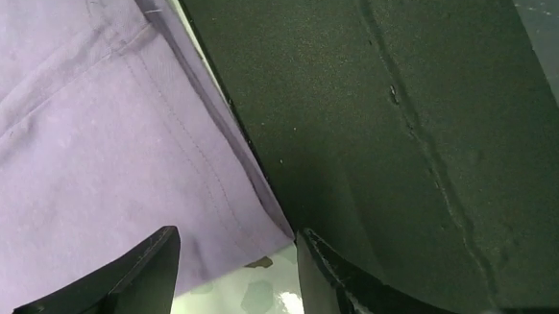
Are my fingertips within 0.04 meters of the purple cloth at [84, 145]?
[1] No
[2] Yes
1
